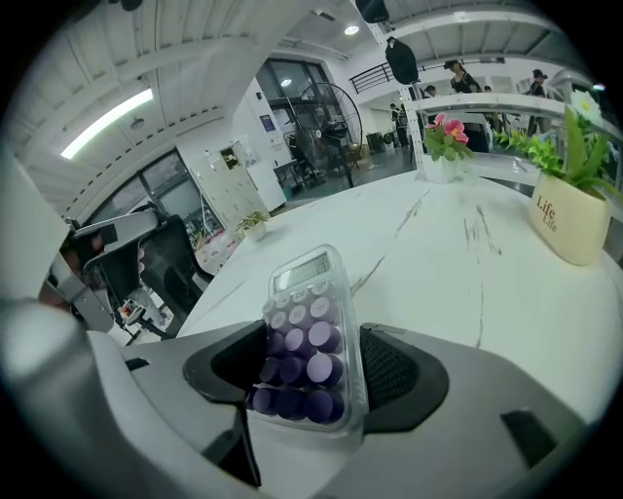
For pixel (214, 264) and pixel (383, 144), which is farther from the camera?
Pixel (383, 144).

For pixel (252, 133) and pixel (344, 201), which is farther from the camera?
Pixel (252, 133).

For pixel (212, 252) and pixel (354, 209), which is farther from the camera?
Pixel (212, 252).

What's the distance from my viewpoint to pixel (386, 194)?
The camera is 0.31 m from pixel (386, 194).

